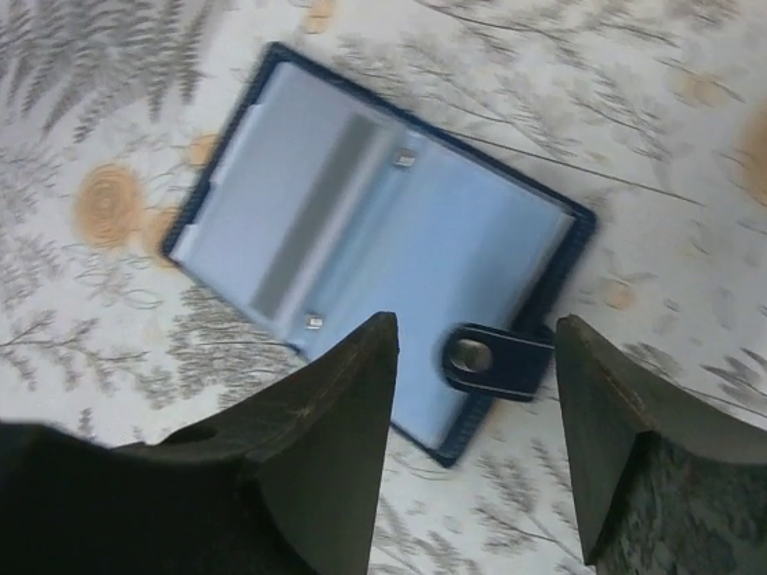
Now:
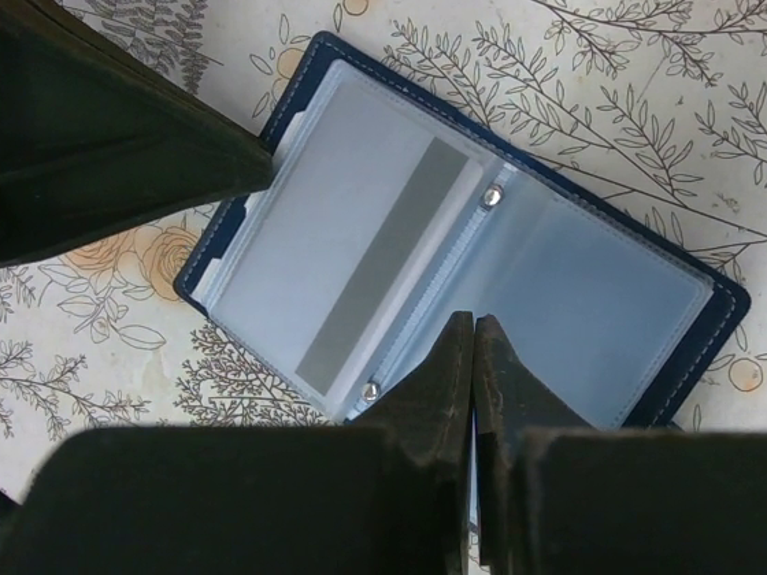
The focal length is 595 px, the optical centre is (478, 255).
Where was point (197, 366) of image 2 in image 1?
[185, 319]
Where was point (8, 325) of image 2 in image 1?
[36, 297]
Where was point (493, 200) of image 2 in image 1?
[408, 163]
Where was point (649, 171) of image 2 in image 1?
[537, 138]
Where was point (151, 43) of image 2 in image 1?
[155, 65]
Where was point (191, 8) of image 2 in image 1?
[187, 36]
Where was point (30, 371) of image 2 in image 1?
[52, 334]
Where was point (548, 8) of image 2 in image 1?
[457, 19]
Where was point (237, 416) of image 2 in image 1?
[216, 359]
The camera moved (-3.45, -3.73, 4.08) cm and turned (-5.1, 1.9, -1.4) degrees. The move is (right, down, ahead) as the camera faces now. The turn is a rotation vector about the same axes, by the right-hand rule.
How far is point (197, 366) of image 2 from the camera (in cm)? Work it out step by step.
Match in image 1: (185, 319)
Lens distortion: small
Corrected for the turn = (185, 319) rotated by (5.1, -1.9, 1.4) degrees = (161, 259)
Disparity in y = 259 - 366 = -107 px
Pixels from centre = 259 - 255 = 4 px
Depth = (focal length * move down - pixels from centre * move ahead) / disparity = (595 * (-3.73) - 4 * 4.08) / (-107) = (-2219.35 - 16.32) / (-107) = -2235.67 / (-107) = 20.9 cm
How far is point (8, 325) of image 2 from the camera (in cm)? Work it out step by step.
Match in image 1: (36, 297)
Lens distortion: small
Corrected for the turn = (36, 297) rotated by (5.1, -1.9, 1.4) degrees = (5, 233)
Disparity in y = 233 - 325 = -92 px
Pixels from centre = 233 - 255 = -22 px
Depth = (focal length * move down - pixels from centre * move ahead) / disparity = (595 * (-3.73) - (-22) * 4.08) / (-92) = (-2219.35 - (-89.76)) / (-92) = -2129.59 / (-92) = 23.1 cm
